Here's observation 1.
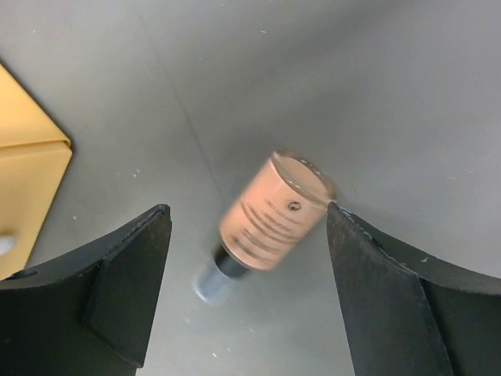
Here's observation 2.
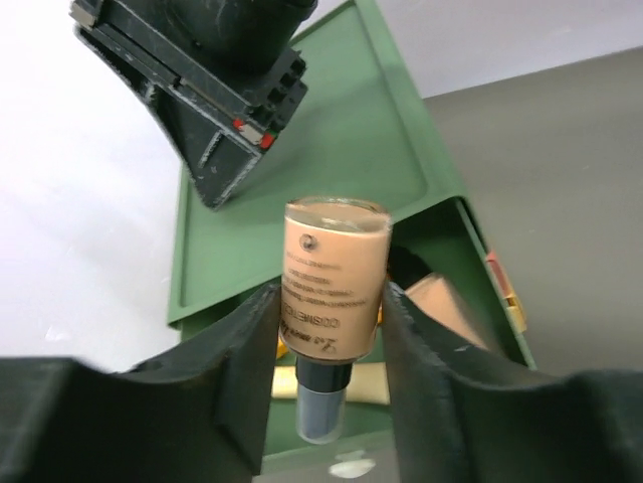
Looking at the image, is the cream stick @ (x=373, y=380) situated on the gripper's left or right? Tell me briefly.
Right, judging by the image.
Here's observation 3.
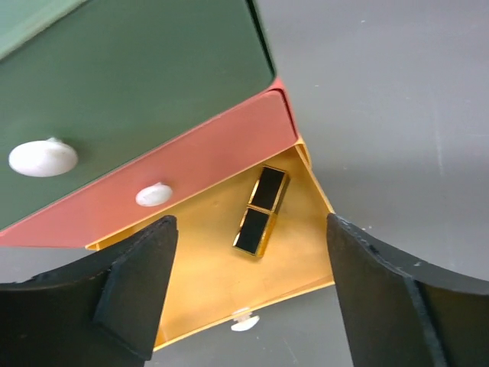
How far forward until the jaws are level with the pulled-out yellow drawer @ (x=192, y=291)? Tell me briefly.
1.7 cm forward.
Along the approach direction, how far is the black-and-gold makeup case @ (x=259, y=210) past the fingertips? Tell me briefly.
About 6.0 cm, forward only.
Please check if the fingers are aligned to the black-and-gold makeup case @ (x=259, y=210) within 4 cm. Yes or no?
no
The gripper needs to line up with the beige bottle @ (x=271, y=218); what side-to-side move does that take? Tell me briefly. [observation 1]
Best guess: 1.1 cm to the right.
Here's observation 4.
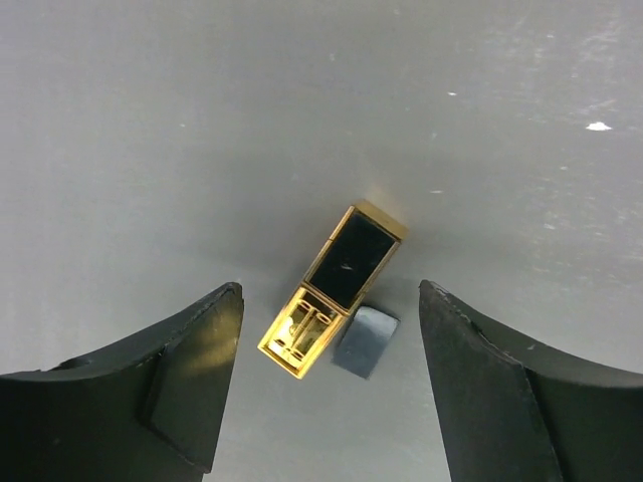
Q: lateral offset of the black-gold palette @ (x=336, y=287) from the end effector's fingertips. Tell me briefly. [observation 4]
Just about 0.3 cm to the right.
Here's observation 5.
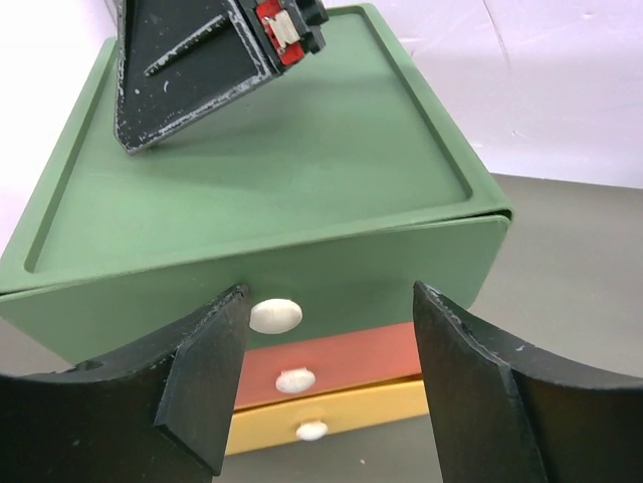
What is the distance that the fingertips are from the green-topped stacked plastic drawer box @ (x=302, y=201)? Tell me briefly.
3.7 cm, roughly.
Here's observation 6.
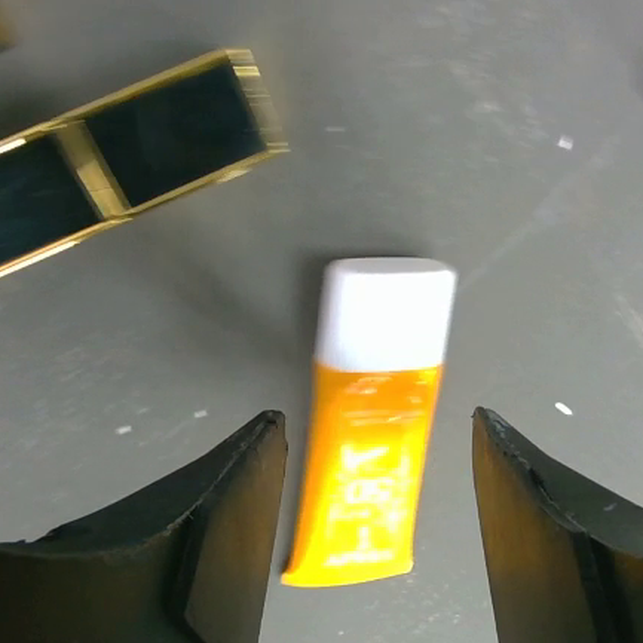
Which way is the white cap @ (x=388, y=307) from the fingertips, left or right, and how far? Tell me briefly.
About 0.3 cm to the right.
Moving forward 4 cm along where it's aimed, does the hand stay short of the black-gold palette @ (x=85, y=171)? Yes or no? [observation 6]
no
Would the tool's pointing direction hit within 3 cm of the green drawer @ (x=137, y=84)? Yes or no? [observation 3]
no
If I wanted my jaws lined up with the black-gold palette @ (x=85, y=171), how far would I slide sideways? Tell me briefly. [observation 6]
About 5.8 cm to the left.
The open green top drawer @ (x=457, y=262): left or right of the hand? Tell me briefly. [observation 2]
Right, I think.
